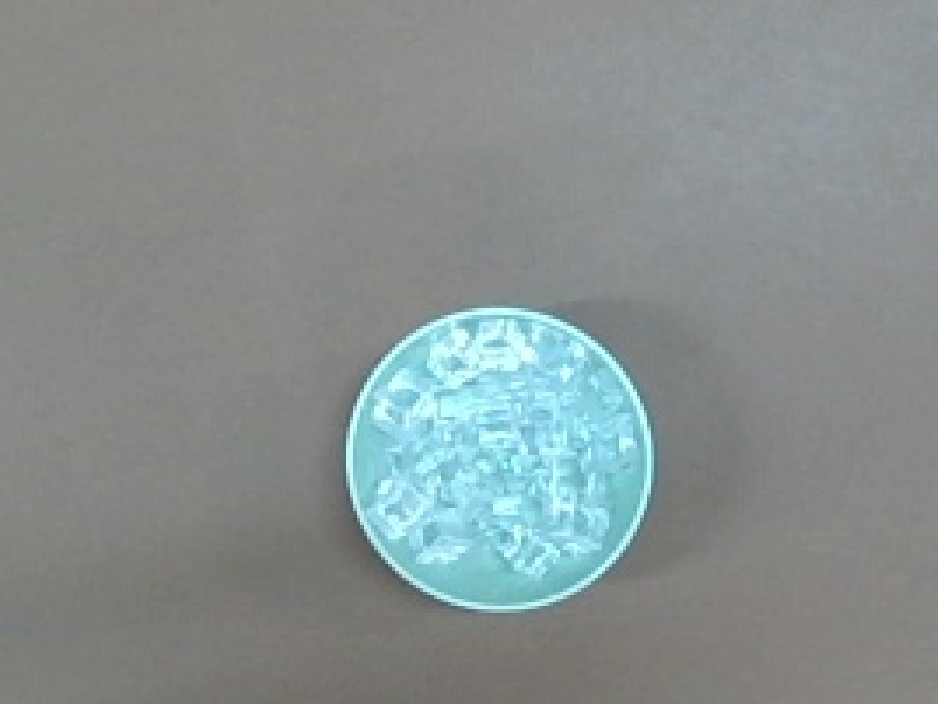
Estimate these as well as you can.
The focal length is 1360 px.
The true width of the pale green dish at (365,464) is 0.14m.
